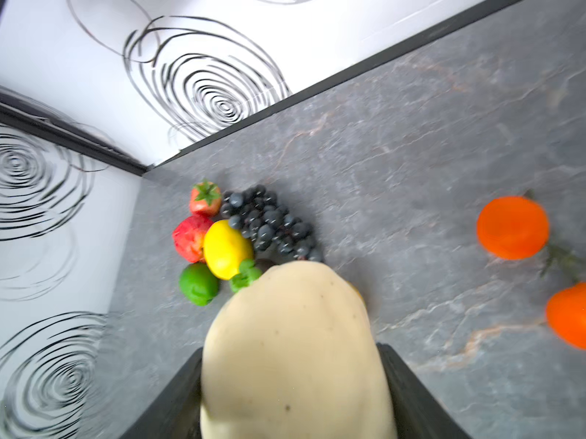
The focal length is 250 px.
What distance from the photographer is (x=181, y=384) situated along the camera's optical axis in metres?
0.072

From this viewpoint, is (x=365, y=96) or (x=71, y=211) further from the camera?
(x=71, y=211)

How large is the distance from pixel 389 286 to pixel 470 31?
262mm

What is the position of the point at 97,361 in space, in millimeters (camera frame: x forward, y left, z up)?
(596, 475, -324)

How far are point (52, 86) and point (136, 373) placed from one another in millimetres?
582

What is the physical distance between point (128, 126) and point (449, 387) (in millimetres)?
754

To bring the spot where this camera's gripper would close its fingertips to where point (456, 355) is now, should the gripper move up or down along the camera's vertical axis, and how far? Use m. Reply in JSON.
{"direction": "down", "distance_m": 0.053}

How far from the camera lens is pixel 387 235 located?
0.255 m

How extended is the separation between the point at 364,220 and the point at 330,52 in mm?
244

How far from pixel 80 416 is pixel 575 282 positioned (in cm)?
96.0

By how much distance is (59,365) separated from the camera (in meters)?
0.600

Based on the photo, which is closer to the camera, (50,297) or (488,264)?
(488,264)

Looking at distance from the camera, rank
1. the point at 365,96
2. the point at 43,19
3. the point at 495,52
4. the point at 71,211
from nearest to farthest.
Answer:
the point at 495,52 → the point at 365,96 → the point at 43,19 → the point at 71,211

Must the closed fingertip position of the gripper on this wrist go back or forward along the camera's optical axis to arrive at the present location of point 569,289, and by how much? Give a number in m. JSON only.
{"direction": "forward", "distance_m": 0.055}

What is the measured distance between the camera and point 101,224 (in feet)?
2.251

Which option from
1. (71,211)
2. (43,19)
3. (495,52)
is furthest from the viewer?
(71,211)

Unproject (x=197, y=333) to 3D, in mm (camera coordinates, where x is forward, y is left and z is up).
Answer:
(400, 156, -174)

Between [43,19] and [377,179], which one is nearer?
[377,179]

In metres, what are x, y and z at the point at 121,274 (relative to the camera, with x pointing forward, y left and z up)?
(0.637, 0.445, -0.135)

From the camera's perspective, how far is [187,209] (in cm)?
51.7

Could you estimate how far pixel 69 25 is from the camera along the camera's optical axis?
1.236ft

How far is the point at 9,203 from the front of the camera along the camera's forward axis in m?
0.557

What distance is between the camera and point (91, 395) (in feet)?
1.877

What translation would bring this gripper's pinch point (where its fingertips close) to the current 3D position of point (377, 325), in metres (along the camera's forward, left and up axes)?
(0.146, -0.083, -0.047)

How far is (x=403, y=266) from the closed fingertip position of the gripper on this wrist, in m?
0.181

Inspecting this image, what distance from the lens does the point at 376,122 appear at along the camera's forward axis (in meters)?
0.296

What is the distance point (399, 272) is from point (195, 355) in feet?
0.678
